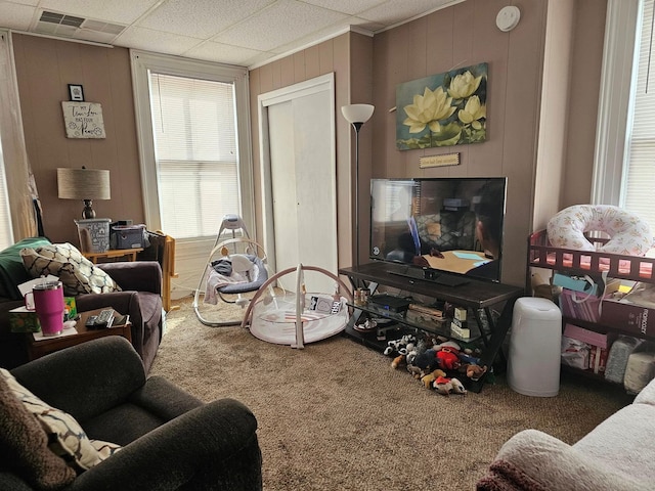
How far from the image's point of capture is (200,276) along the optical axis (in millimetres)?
4551

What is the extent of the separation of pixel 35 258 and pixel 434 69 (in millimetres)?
2881

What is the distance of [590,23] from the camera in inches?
100.0

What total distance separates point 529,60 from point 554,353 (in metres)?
1.71

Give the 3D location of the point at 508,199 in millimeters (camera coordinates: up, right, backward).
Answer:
(295, 1170, -2752)

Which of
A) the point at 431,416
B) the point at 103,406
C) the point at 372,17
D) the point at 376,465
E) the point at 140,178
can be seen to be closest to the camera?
the point at 103,406

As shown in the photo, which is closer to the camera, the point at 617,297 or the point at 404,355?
the point at 617,297

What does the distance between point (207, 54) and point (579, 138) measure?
331cm

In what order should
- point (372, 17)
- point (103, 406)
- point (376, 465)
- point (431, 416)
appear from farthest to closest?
point (372, 17) → point (431, 416) → point (376, 465) → point (103, 406)

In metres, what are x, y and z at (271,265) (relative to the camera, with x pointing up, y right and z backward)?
(-0.23, -0.63, -4.83)

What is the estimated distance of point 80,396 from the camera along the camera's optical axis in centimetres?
144

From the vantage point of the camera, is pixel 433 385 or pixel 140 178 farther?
pixel 140 178

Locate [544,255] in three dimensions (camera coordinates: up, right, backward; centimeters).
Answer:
(-6, 126, -246)

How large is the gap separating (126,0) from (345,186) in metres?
2.03

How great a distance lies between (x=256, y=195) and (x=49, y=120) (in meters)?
2.03

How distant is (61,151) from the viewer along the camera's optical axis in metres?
3.64

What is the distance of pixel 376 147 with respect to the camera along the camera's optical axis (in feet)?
11.8

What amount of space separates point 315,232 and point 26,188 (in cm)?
243

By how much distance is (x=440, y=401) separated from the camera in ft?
7.58

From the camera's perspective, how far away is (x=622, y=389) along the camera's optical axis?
233cm

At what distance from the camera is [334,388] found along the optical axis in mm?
2477

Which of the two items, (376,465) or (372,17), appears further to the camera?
(372,17)

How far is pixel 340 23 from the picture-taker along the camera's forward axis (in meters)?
3.30
